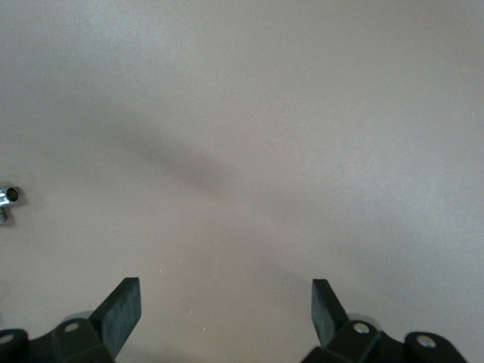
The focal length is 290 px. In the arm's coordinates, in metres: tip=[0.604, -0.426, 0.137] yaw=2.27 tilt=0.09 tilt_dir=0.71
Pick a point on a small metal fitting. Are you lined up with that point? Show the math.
Small metal fitting: pixel (8, 198)
Where the gripper would land: (234, 220)
Gap right in the picture ~ -0.221 m
Gap up in the picture ~ 0.029 m
Picture right, in the arm's axes = (cos(yaw), sin(yaw)) = (cos(2.27), sin(2.27)) = (-0.644, 0.765)
Picture up, in the arm's axes = (-sin(yaw), cos(yaw)) = (-0.765, -0.644)
Move = gap right * picture right + gap up * picture up = -0.221 * (-0.644, 0.765) + 0.029 * (-0.765, -0.644) = (0.120, -0.188) m
Goal = tip + move = (0.604, -0.426) + (0.120, -0.188) = (0.724, -0.614) m
Distance to move = sqrt(0.120**2 + (-0.188)**2) = 0.223 m
Lined up (within 0.02 m)? 0.223 >= 0.02, so no
